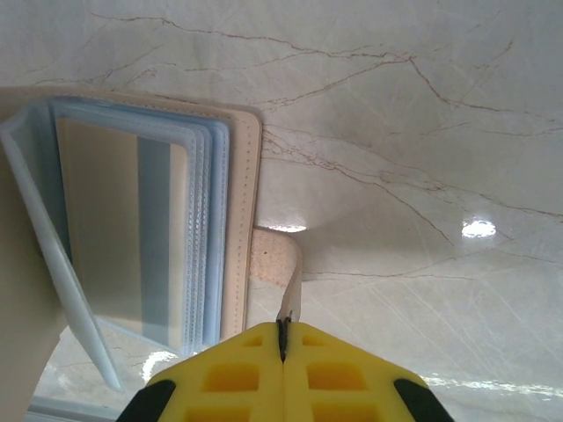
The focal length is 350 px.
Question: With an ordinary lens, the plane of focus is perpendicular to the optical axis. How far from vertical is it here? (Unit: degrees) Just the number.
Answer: 64

